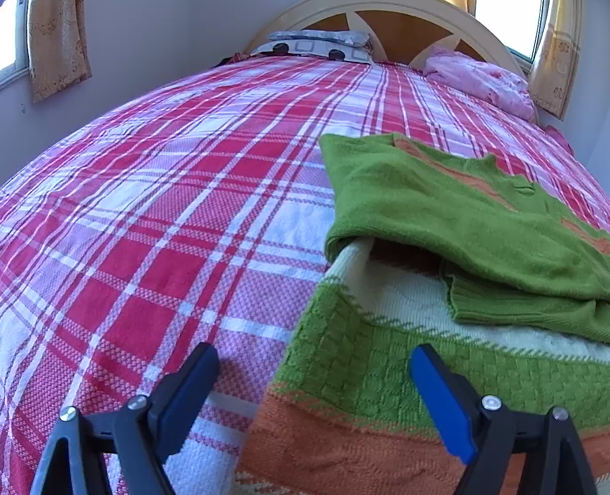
Which has more distance from the camera: the crumpled pink cloth located at [481, 80] or the small knitted sweater located at [365, 397]?
crumpled pink cloth
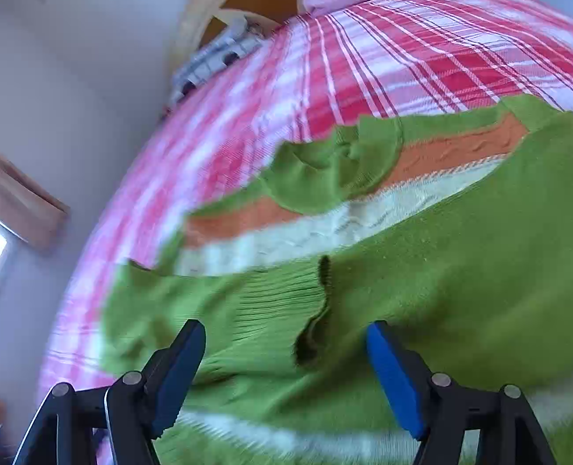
Which has more distance from the camera: the cuff located at [282, 314] or pixel [417, 103]?
pixel [417, 103]
